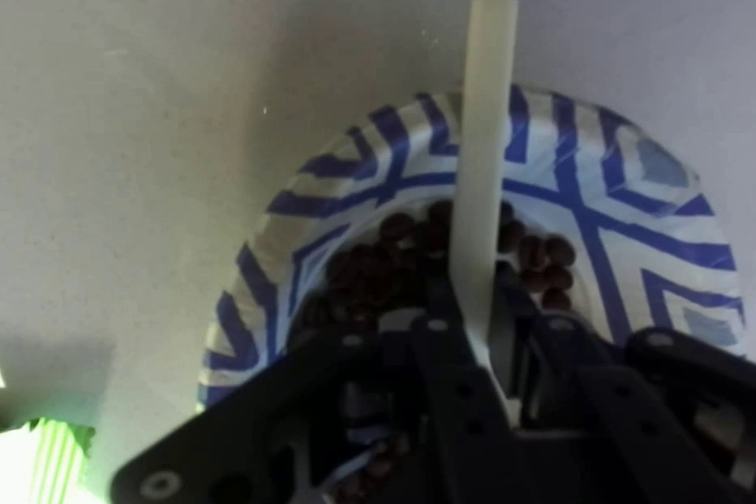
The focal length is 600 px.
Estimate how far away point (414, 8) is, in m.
0.168
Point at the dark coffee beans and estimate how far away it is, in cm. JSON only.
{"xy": [366, 277], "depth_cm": 17.2}
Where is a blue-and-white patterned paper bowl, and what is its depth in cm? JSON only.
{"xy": [676, 235], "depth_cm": 16.7}
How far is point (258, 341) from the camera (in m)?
0.146
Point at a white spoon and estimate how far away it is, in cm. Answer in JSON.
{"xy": [483, 114], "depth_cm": 14.9}
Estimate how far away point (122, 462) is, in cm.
17.1
